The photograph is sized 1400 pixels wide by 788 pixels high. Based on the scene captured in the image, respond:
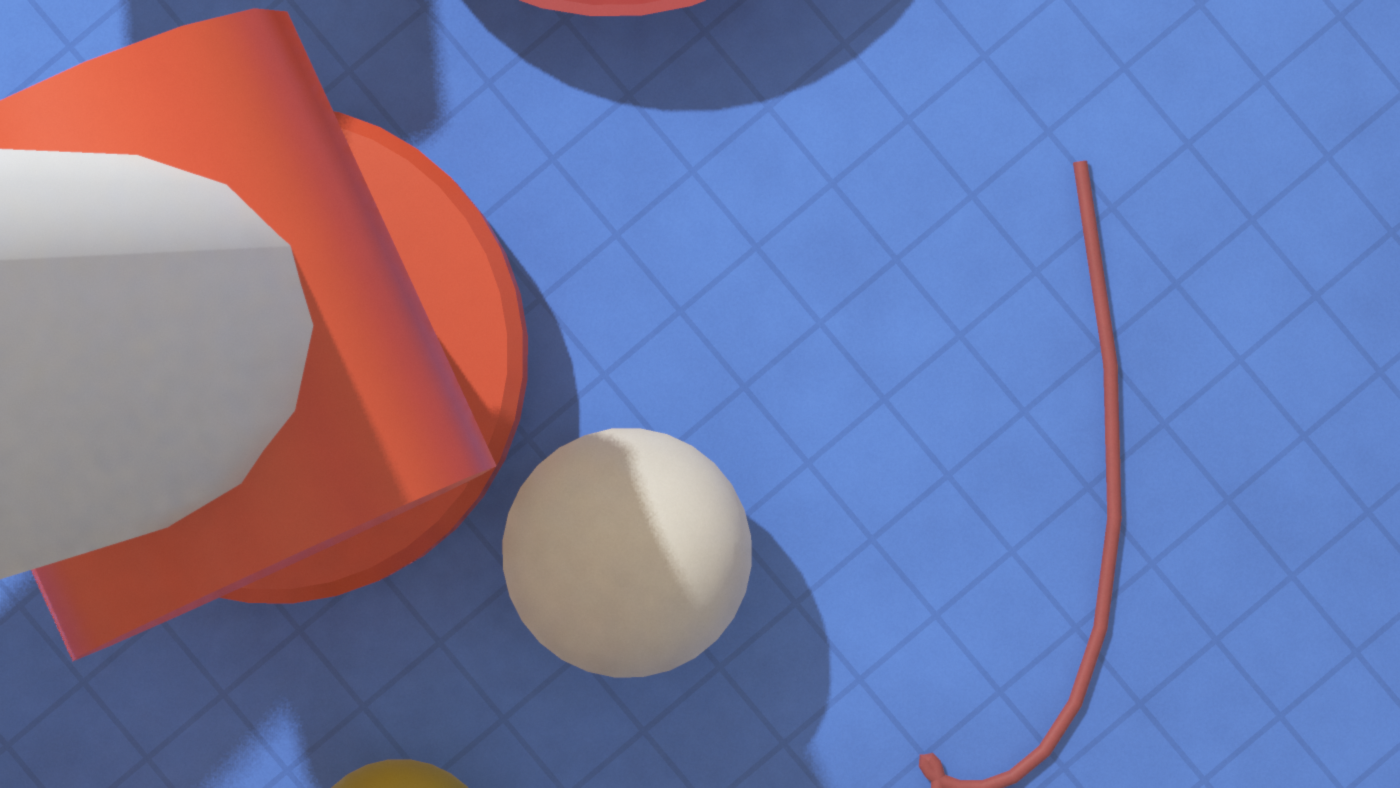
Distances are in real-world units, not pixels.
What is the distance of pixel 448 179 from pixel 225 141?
209mm

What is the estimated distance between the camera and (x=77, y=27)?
3.182ft

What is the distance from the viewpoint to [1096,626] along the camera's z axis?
964 millimetres

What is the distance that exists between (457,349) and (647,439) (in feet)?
0.188

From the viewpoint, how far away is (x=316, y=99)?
76.4 centimetres

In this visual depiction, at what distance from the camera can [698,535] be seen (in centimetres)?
90.8

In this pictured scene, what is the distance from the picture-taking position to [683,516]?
0.907 m

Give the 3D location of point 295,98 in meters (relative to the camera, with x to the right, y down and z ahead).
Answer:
(-0.087, -0.063, 0.750)

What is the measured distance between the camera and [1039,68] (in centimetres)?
96.9

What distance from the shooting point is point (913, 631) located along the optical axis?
96.8 cm

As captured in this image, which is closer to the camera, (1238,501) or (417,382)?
(417,382)

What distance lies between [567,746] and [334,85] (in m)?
0.194

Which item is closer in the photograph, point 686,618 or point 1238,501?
point 686,618

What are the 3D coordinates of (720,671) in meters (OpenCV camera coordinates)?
(0.006, 0.077, 0.968)

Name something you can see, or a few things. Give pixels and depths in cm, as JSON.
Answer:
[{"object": "ball", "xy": [627, 552], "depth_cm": 90.1}]

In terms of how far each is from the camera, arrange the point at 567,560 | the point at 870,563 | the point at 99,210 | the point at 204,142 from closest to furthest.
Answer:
the point at 99,210 → the point at 204,142 → the point at 567,560 → the point at 870,563

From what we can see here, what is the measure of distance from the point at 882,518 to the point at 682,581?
8.5cm

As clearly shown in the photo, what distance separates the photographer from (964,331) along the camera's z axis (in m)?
0.969
